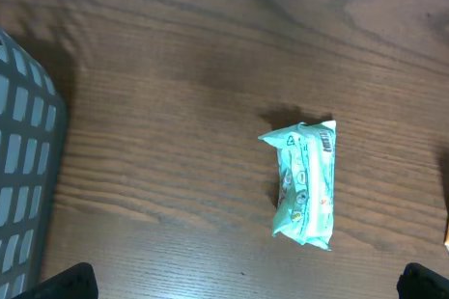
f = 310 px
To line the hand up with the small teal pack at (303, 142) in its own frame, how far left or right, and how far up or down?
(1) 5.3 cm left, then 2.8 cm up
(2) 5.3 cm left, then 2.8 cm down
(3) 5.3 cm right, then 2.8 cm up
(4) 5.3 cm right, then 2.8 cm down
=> 4
